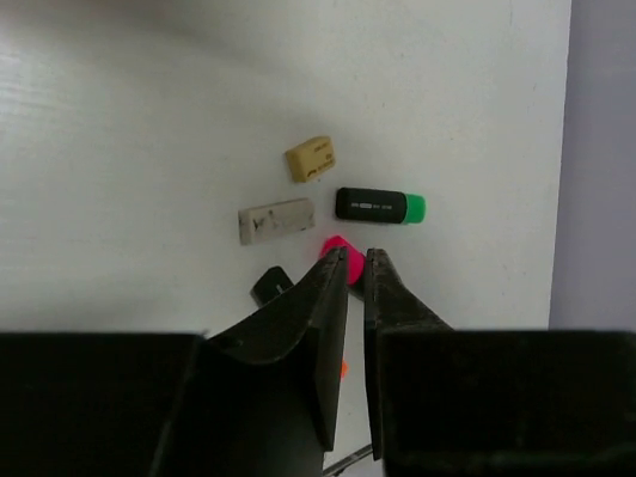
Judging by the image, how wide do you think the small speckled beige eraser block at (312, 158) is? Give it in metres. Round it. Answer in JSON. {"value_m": 0.02}
